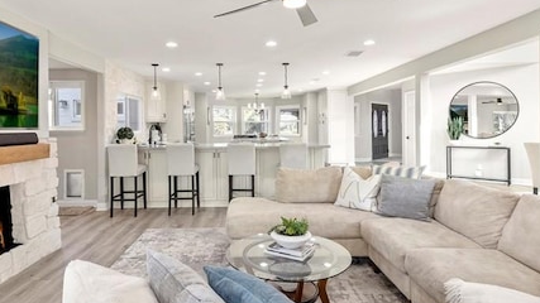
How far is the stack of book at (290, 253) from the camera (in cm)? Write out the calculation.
Edges: (265, 251), (314, 252)
True span ≈ 34.1 cm
Apparent span = √((314 − 265)² + (252 − 251)²) = 49 px
Focal length ≈ 330 px
Depth = focal length × true span ÷ apparent span = 330 × 34.1 ÷ 49 = 229.7 cm
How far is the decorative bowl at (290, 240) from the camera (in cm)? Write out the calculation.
Edges: (269, 236), (312, 236)
True span ≈ 30.0 cm
Apparent span = 312 − 269 = 43 px
Depth = focal length × true span ÷ apparent span = 330 × 30.0 ÷ 43 = 230.2 cm
